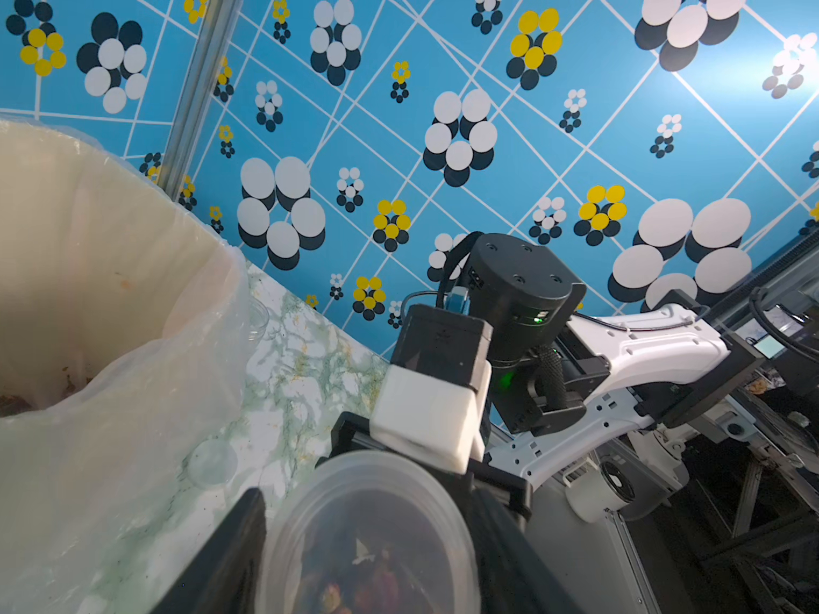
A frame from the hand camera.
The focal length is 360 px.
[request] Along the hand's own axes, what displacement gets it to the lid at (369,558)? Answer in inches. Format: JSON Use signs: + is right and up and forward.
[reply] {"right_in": 0.1, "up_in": -0.6, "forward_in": -0.2}
